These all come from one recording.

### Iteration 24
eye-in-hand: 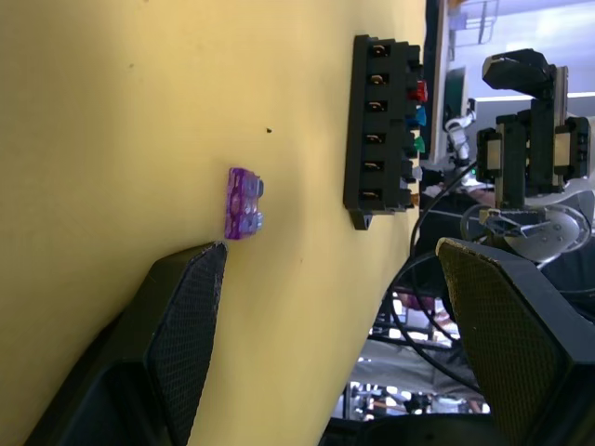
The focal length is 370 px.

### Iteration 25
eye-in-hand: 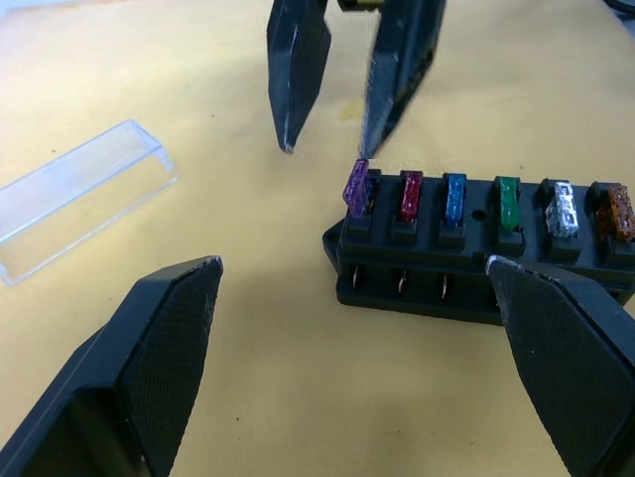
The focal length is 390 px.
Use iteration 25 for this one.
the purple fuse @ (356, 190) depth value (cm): 14
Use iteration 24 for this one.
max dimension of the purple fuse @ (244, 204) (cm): 2
